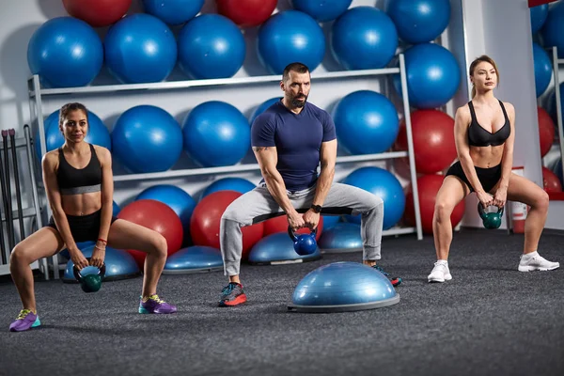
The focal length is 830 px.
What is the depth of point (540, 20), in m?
7.230
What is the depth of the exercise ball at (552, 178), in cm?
730.9
